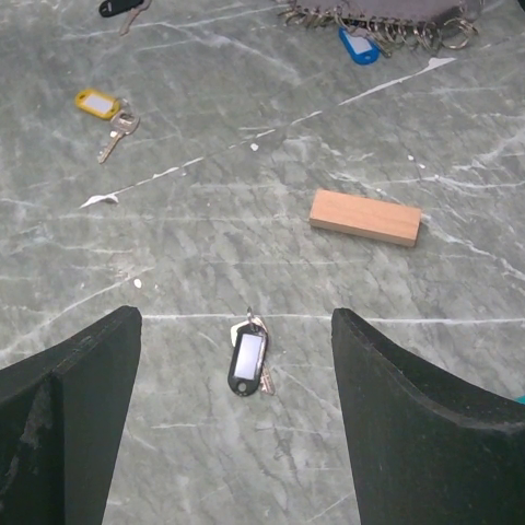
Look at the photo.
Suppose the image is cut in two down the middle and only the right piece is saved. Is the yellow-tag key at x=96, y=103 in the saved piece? no
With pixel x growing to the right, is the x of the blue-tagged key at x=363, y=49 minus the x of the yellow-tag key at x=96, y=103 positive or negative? positive
